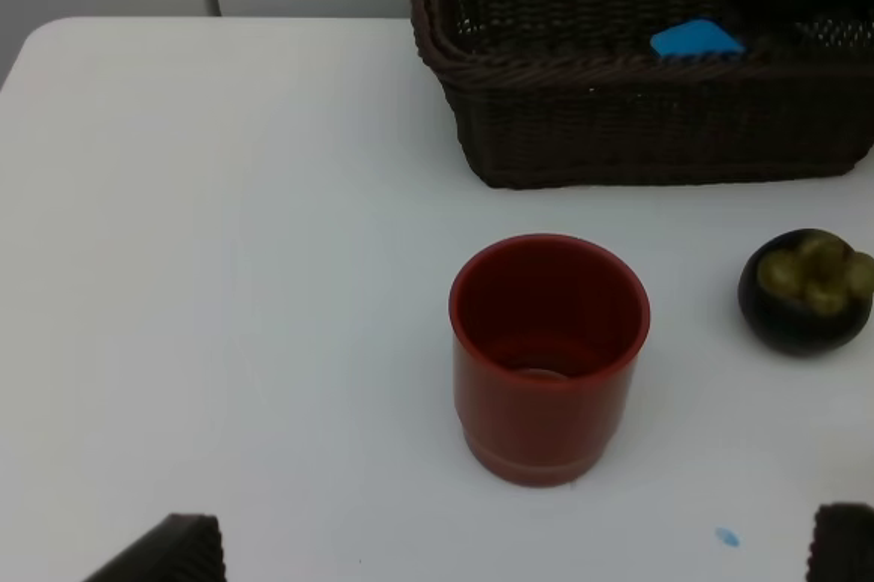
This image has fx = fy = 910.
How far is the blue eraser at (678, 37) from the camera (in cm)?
56.0
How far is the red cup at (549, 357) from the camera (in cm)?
40.0
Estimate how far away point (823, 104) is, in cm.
48.3
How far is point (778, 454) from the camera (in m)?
0.43
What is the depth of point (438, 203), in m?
0.52
